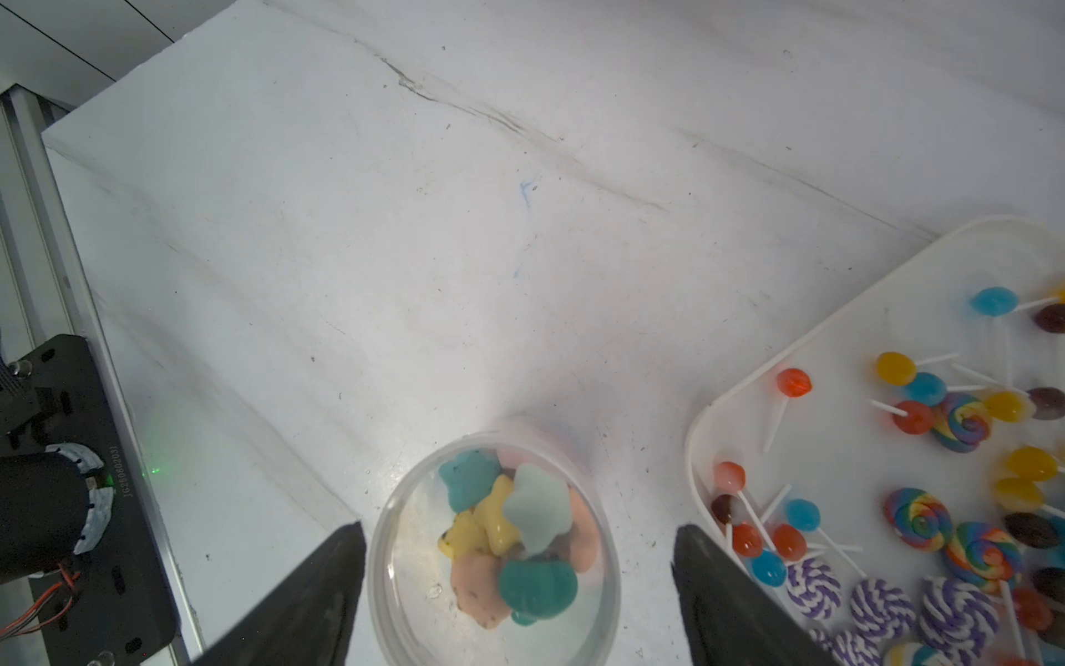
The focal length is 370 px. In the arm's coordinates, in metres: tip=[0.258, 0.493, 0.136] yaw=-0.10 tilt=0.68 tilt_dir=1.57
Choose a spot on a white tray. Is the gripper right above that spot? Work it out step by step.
White tray: pixel (838, 417)
Spot straight below the gripper: (535, 475)
Error right in the picture: about 0.160 m
Error up in the picture: about 0.031 m
Picture right, in the arm's axes = (cos(yaw), sin(yaw)) = (cos(-0.10), sin(-0.10)) = (0.995, -0.100)
Picture up, in the arm's axes = (-sin(yaw), cos(yaw)) = (0.100, 0.995)
Move = error right * picture right + error up * picture up = 0.160 * (0.995, -0.100) + 0.031 * (0.100, 0.995) = (0.162, 0.015) m
Target = tip + move = (0.258, 0.493) + (0.162, 0.015) = (0.420, 0.508) m
Length of the move = sqrt(0.162^2 + 0.015^2) = 0.163 m
Lined up (within 0.02 m)? 0.163 >= 0.02, so no
